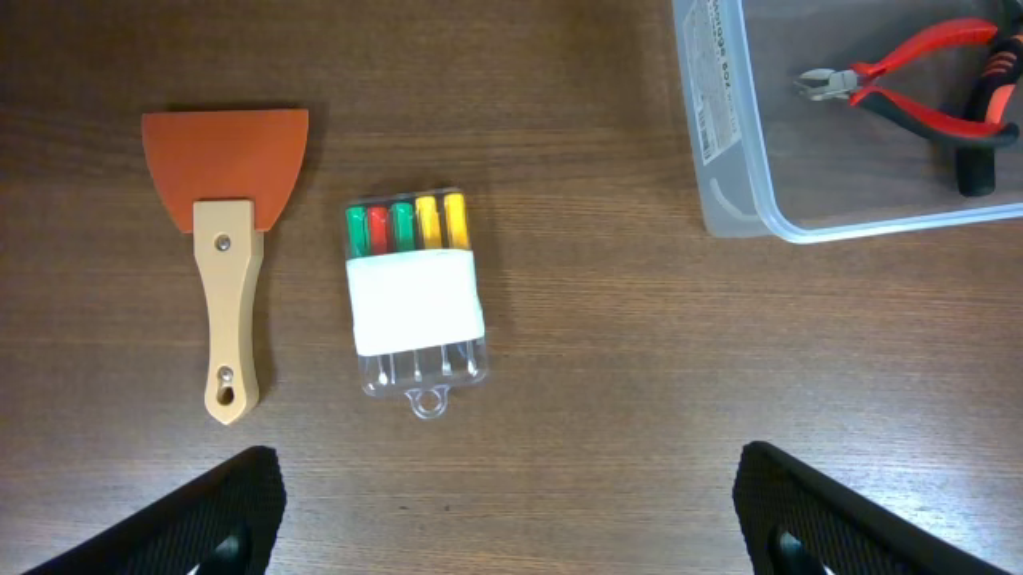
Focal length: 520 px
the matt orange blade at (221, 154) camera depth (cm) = 30
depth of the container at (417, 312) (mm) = 282
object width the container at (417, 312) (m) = 0.07
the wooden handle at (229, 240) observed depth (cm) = 30
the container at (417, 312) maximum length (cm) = 13
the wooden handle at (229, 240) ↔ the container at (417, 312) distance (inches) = 5
